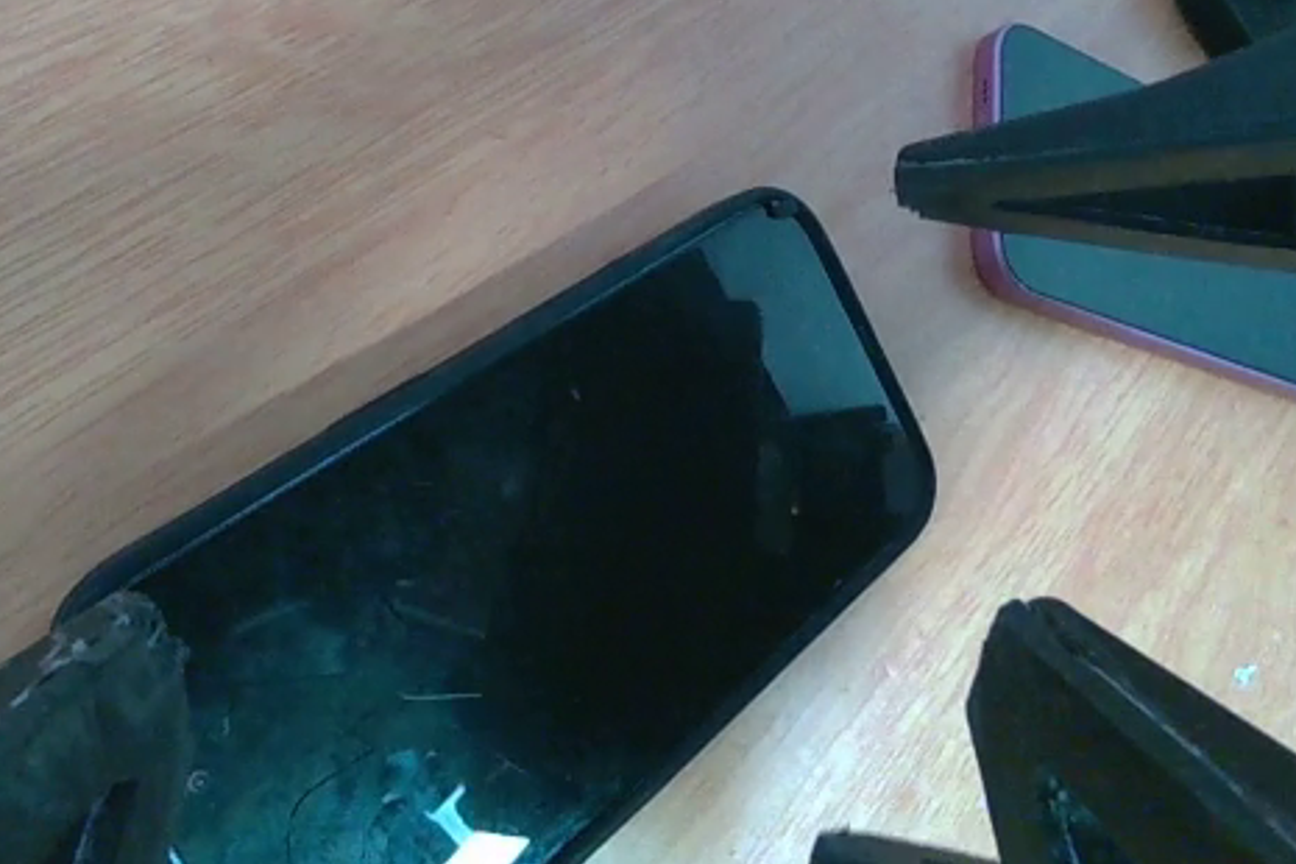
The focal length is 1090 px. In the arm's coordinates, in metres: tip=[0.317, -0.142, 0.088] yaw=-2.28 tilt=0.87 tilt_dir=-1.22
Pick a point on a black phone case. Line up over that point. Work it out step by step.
Black phone case: pixel (346, 433)
Spot straight below the gripper: (332, 624)
Error right in the image ~ 0.000 m
Error up in the image ~ 0.028 m
Image right, in the arm's axes = (cos(yaw), sin(yaw)) = (cos(-2.28), sin(-2.28)) = (-0.651, -0.759)
Image up, in the arm's axes = (-sin(yaw), cos(yaw)) = (0.759, -0.651)
Move = error right * image right + error up * image up = 0.000 * (-0.651, -0.759) + 0.028 * (0.759, -0.651) = (0.021, -0.018) m
Target = tip + move = (0.317, -0.142) + (0.021, -0.018) = (0.338, -0.160) m
Length of the move = sqrt(0.021**2 + (-0.018)**2) = 0.028 m
Lined up to begin with (within 0.02 m)? 0.028 >= 0.02, so no
